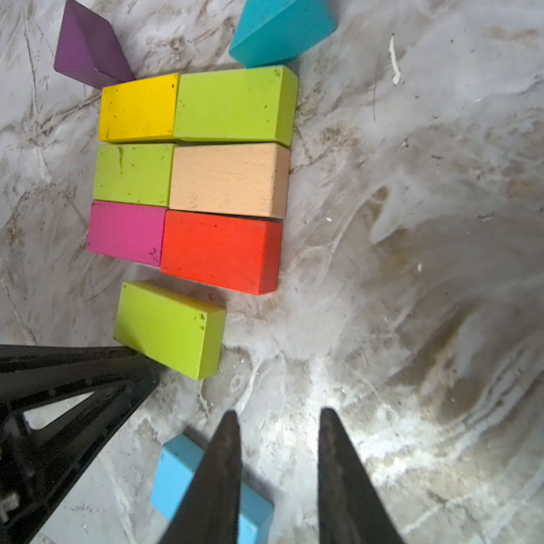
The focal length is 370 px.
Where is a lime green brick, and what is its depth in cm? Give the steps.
Location: (134, 167)
Endpoints: (130, 202), (136, 144)
Apparent span = √((136 − 130)² + (202 − 144)²) = 58 px
True span ≈ 2.9 cm
Depth = focal length × true span / apparent span = 370 × 2.9 / 58 = 18.5 cm
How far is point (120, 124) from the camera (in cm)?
20.4
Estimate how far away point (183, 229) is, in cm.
17.7
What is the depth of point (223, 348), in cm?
17.9
